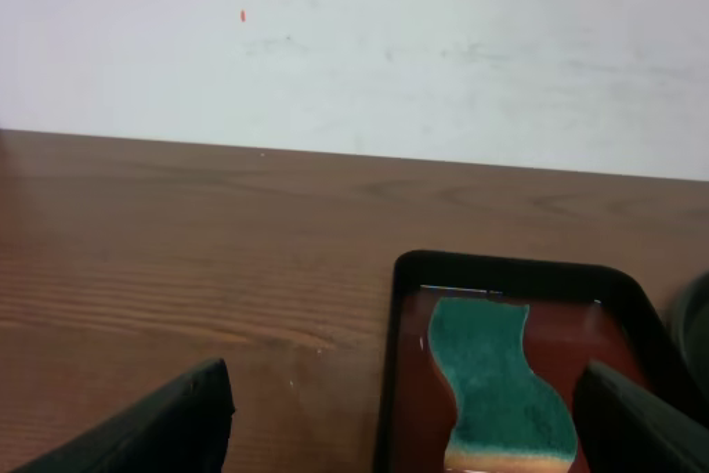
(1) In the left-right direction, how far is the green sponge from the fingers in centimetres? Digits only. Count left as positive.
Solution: -6.0
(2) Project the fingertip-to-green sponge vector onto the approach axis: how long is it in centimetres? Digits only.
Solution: 9.6
